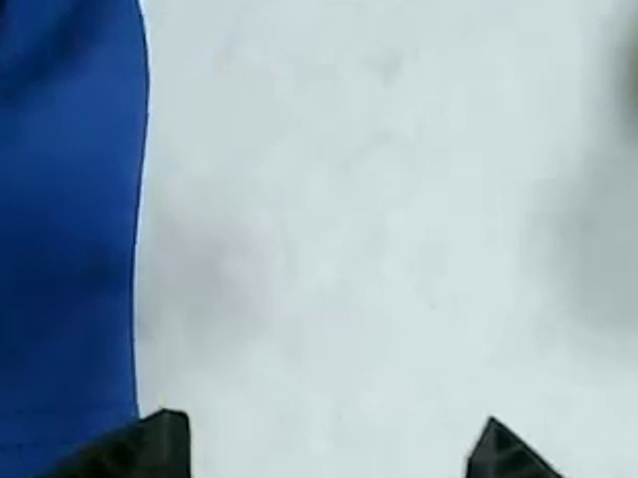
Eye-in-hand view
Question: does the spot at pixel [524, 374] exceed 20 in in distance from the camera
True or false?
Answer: false

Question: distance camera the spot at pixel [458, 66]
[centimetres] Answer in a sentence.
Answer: In this image, the depth of the spot at pixel [458, 66] is roughly 19.7 cm.

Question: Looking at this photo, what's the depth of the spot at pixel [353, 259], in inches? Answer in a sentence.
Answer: The spot at pixel [353, 259] lies at roughly 7.3 in from the camera.

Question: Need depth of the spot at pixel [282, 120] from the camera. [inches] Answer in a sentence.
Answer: The spot at pixel [282, 120] has a depth from the camera of 7.4 in.

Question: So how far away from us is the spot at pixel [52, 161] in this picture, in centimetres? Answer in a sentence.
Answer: Along the camera's viewing axis, the spot at pixel [52, 161] is 17.0 cm out.

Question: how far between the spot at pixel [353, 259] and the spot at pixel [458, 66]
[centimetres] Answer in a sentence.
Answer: The Euclidean distance from the spot at pixel [353, 259] to the spot at pixel [458, 66] measures 4.6 cm.

